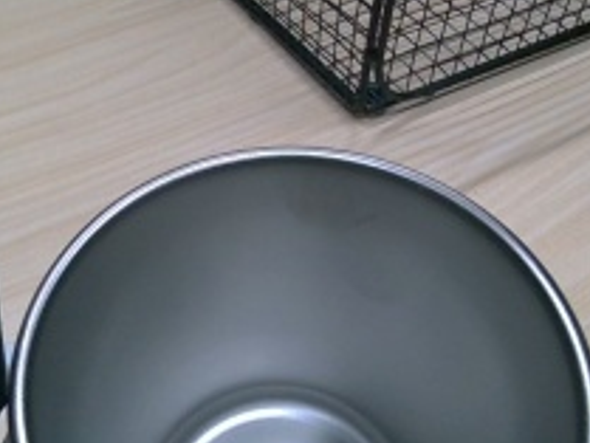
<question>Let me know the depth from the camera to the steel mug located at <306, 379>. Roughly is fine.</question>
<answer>116 mm</answer>
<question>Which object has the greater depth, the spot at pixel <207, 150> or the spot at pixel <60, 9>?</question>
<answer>the spot at pixel <60, 9></answer>
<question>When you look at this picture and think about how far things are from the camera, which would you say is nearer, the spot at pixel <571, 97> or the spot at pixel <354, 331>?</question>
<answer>the spot at pixel <354, 331></answer>
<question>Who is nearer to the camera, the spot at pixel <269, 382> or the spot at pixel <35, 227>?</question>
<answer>the spot at pixel <269, 382></answer>
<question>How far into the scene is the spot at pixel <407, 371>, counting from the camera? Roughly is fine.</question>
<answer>105 mm</answer>
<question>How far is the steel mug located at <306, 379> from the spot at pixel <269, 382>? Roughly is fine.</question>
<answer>7 mm</answer>
